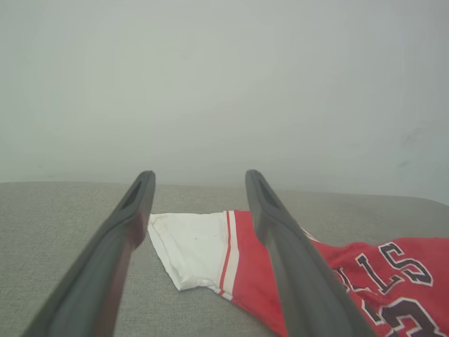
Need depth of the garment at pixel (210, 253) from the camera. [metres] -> Depth: 0.288 metres.
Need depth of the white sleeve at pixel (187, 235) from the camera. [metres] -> Depth: 0.319 metres.
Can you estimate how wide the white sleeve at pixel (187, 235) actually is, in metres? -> I'd put it at 0.087 metres.
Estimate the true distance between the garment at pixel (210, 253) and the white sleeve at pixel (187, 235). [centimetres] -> About 4.6 centimetres, straight-line.
